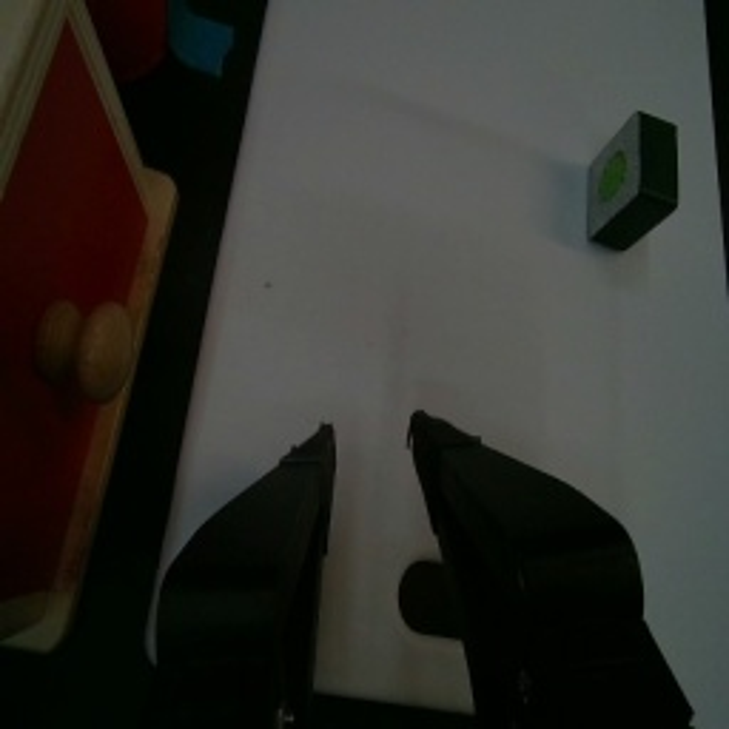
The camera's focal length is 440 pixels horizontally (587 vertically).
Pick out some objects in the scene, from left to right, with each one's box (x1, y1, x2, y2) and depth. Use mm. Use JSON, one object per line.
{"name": "red object", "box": [0, 26, 145, 601], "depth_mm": 129}
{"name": "red wooden drawer", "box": [0, 3, 174, 649], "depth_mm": 133}
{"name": "blue plastic object", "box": [168, 0, 234, 77], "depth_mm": 212}
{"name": "black block", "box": [587, 111, 678, 251], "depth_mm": 200}

